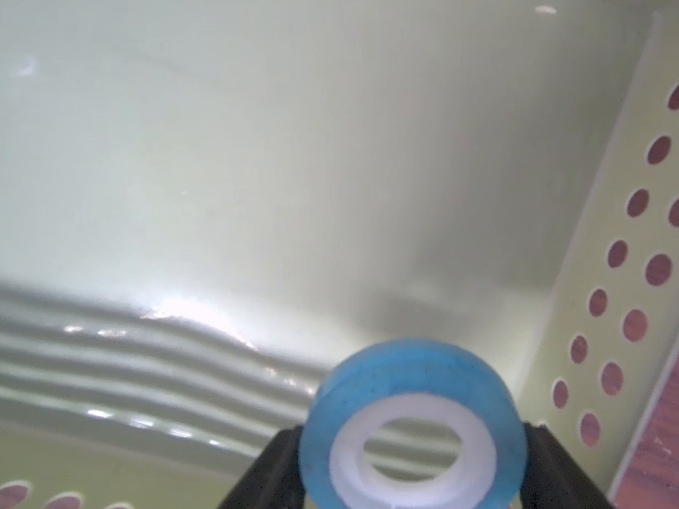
**Estimate how far from the lens the surface at (413, 220) is. Answer in cm.**
12.9 centimeters

**Kindly provide the distance between the surface at (582, 94) and the surface at (300, 356). Answer in cm.**
13.1 centimeters

**distance camera the surface at (527, 106)
Answer in cm.**
11.9 centimeters

**What's the distance to the surface at (293, 72) from the camera position? Answer in cm.**
12.1 centimeters

**Depth of the surface at (84, 146) from the viewer? Answer in cm.**
12.9 centimeters

**For this image, determine the depth of the surface at (300, 356). Answer in cm.**
14.1 centimeters

